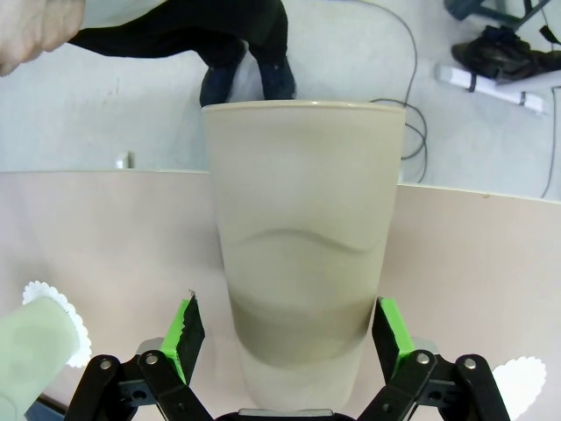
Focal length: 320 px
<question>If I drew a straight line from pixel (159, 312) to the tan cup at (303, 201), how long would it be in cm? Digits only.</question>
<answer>17.0</answer>
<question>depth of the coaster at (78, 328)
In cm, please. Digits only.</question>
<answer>23.8</answer>
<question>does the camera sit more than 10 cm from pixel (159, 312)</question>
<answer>yes</answer>
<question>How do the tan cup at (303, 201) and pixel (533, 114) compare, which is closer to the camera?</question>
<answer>tan cup at (303, 201)</answer>
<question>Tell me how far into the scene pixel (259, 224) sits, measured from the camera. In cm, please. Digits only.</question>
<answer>11.1</answer>
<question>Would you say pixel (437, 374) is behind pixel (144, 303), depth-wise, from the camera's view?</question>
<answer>no</answer>
